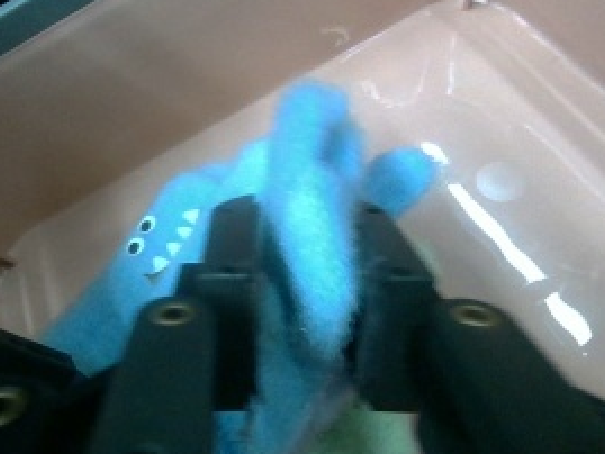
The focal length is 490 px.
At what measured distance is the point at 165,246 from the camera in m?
0.114

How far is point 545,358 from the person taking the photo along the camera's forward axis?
65 millimetres

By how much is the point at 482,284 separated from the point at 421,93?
0.263 ft

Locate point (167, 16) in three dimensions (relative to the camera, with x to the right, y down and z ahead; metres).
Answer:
(-0.046, -0.072, 0.161)

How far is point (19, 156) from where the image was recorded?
0.174 m

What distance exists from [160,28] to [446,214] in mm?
120

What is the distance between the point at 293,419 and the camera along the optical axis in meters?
0.080

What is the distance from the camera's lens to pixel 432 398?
0.071 meters

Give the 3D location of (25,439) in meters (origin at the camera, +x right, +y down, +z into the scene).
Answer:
(-0.029, 0.023, 0.049)

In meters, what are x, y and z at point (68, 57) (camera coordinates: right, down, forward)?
(-0.078, -0.057, 0.155)

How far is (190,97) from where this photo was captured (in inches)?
7.59

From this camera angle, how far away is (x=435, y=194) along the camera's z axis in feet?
0.608

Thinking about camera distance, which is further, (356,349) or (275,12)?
(275,12)

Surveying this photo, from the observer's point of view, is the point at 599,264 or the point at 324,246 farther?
the point at 599,264

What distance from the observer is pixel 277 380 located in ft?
0.268

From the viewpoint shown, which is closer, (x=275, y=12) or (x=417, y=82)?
(x=275, y=12)

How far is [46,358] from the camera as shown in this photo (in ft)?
0.279

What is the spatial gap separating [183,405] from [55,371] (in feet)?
0.154

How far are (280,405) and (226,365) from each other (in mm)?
12

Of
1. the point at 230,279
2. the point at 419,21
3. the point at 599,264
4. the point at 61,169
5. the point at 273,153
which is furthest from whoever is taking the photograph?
the point at 419,21

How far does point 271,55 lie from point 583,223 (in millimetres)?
128

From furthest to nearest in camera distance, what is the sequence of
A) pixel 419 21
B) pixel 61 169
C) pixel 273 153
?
pixel 419 21 → pixel 61 169 → pixel 273 153

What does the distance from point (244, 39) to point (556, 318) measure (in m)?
0.144
